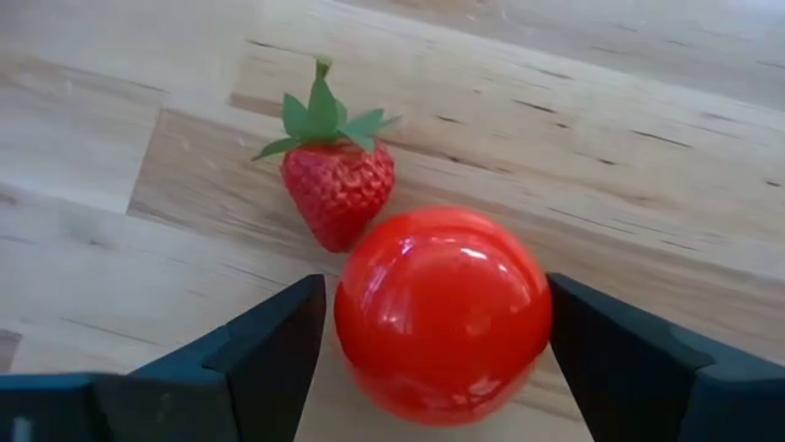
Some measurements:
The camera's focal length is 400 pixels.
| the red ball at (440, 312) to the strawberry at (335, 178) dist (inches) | 1.7 |
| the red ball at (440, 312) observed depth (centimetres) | 8.2 |
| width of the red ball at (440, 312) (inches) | 1.9 |
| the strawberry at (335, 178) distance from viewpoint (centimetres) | 10.1 |
